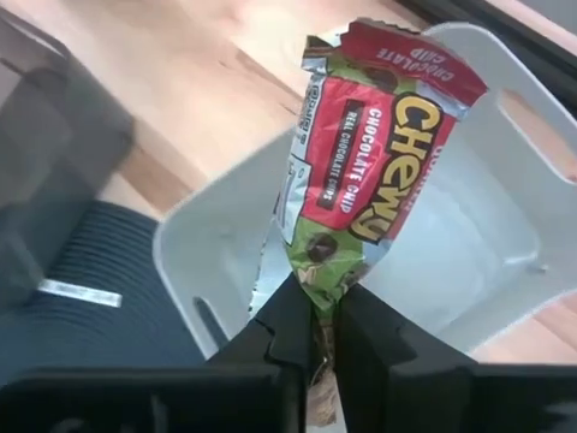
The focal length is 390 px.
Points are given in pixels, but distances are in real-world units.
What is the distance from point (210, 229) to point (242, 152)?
0.08m

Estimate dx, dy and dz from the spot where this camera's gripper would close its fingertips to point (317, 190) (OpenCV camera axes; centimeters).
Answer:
(-0.2, -2.4, -3.2)

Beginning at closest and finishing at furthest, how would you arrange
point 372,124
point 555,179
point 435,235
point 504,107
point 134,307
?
point 372,124
point 555,179
point 504,107
point 435,235
point 134,307

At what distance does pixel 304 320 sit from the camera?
74mm

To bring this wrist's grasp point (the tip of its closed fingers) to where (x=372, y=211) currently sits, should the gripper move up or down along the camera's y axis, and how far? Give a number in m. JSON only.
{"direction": "up", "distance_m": 0.020}

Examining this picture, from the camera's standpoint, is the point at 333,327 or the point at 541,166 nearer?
the point at 333,327

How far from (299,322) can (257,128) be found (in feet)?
0.74

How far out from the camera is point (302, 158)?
7.7 cm

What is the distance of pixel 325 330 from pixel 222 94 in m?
0.24

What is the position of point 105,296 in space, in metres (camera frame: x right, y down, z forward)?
(-0.135, 0.059, 0.279)

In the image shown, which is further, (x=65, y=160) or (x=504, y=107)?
(x=65, y=160)

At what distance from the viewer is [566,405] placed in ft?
0.12

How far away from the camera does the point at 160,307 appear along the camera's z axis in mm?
272

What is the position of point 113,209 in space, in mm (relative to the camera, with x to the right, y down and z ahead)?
(-132, -5, 289)

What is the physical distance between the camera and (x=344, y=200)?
0.08 metres

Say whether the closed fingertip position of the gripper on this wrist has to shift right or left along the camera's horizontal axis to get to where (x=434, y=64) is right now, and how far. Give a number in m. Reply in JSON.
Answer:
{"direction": "right", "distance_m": 0.020}

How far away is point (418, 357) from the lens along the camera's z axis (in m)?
0.06

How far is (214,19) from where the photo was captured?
300 millimetres

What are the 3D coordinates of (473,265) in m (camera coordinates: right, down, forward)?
(0.113, 0.030, 0.242)

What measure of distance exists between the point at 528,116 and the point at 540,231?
6.7 cm

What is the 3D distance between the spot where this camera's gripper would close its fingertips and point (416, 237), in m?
0.16

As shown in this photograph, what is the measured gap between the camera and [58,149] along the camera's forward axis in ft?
0.80

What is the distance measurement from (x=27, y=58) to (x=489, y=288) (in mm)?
308

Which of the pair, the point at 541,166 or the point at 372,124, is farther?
the point at 541,166

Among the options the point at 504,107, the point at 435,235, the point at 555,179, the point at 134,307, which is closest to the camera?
the point at 555,179

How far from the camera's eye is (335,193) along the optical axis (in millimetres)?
77

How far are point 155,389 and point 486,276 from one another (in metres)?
0.24
